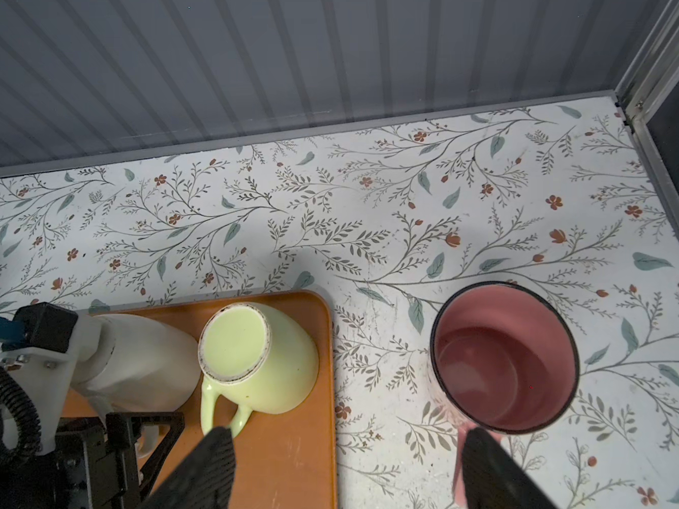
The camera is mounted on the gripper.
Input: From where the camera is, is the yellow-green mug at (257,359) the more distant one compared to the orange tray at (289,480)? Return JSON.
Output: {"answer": false}
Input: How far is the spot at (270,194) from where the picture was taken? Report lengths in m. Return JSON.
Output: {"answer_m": 0.451}
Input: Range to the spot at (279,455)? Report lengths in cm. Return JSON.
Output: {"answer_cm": 31.3}
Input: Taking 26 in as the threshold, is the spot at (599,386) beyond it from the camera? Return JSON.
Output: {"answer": false}
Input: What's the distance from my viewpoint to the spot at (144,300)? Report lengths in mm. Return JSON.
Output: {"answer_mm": 420}
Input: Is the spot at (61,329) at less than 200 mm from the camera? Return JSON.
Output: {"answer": false}
